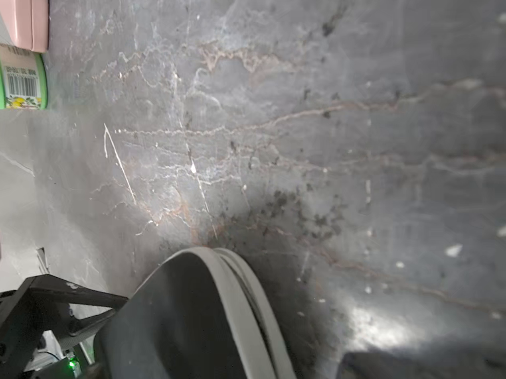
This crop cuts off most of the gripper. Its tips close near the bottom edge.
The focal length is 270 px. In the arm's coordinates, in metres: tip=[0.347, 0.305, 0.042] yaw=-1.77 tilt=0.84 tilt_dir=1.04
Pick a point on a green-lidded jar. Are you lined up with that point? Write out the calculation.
Green-lidded jar: pixel (12, 65)
Where the gripper would land if lowered straight down: (233, 371)
Error right in the image ≈ -0.326 m
Error up in the image ≈ 0.160 m
Image right, in the arm's axes = (cos(yaw), sin(yaw)) = (cos(-1.77), sin(-1.77)) = (-0.198, -0.980)
Image up, in the arm's axes = (-sin(yaw), cos(yaw)) = (0.980, -0.198)
Move = error right × image right + error up × image up = -0.326 × (-0.198, -0.980) + 0.160 × (0.980, -0.198) = (0.221, 0.288) m
Target = tip + move = (0.347, 0.305) + (0.221, 0.288) = (0.568, 0.593) m
Distance to move = √(0.221² + 0.288²) = 0.363 m
Lined up (within 0.02 m)? 0.363 ≥ 0.02, so no
